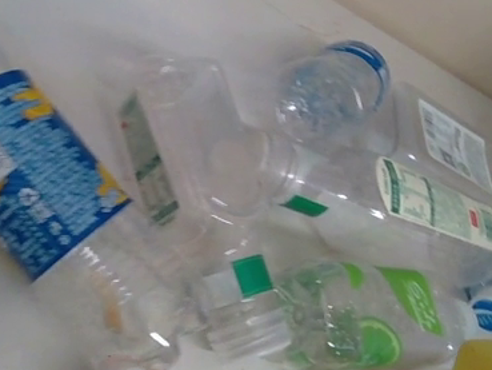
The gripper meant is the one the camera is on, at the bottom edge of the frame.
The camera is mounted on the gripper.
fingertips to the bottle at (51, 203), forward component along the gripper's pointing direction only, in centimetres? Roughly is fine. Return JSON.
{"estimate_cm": 11}
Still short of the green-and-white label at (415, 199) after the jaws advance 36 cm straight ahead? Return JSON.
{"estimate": false}
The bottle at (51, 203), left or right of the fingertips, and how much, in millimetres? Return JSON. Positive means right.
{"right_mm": -54}
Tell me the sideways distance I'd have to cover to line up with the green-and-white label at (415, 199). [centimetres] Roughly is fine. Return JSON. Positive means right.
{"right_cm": 15}
